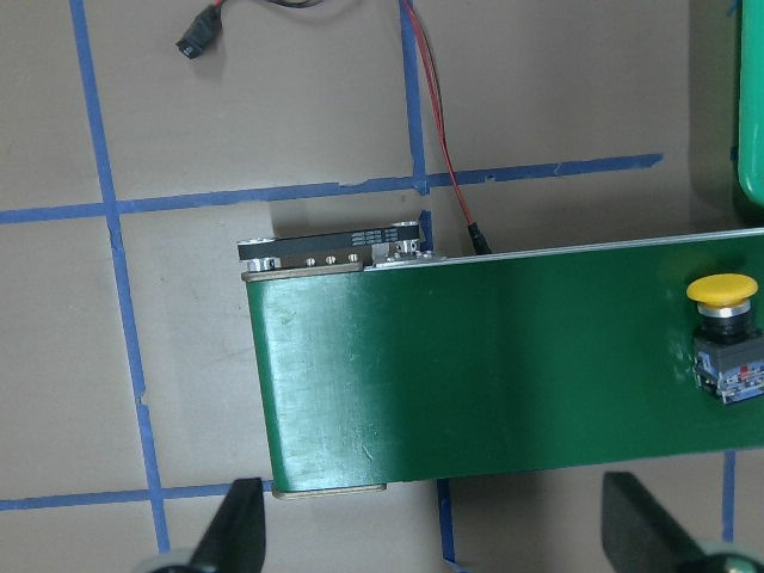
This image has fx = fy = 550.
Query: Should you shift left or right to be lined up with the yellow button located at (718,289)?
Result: right
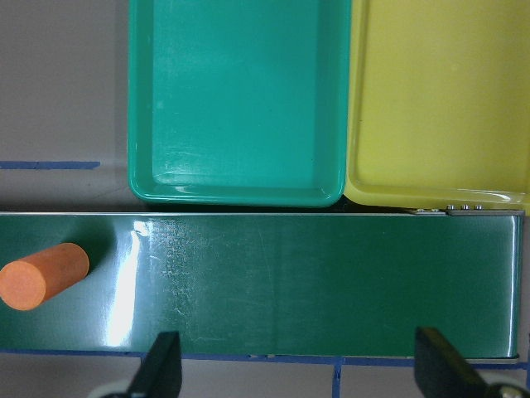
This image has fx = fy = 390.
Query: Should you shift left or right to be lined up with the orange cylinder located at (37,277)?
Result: left
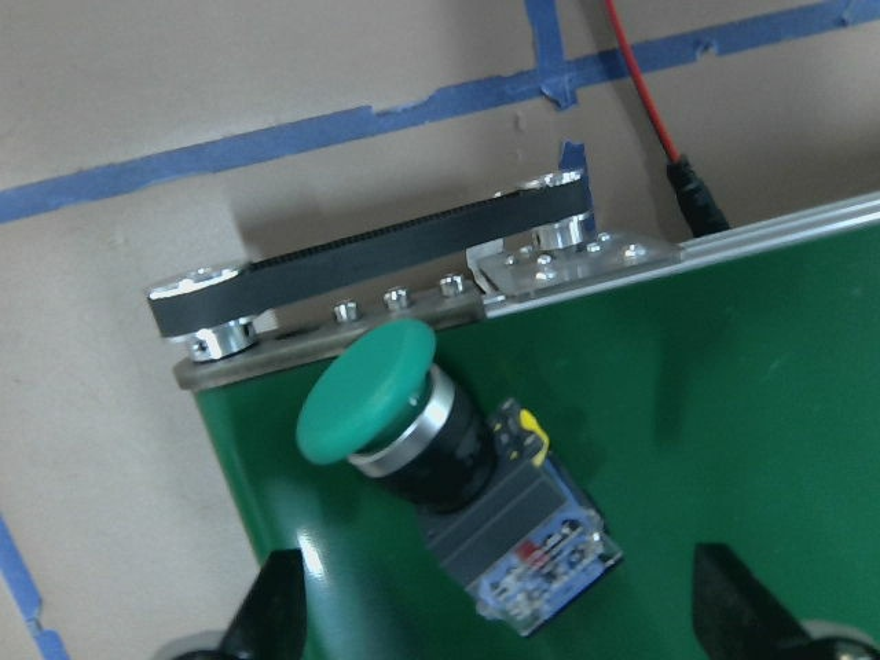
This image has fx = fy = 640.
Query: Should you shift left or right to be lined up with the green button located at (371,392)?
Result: left
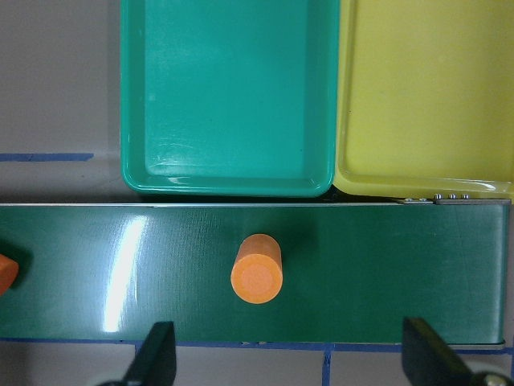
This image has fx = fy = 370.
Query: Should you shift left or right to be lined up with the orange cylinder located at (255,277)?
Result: left
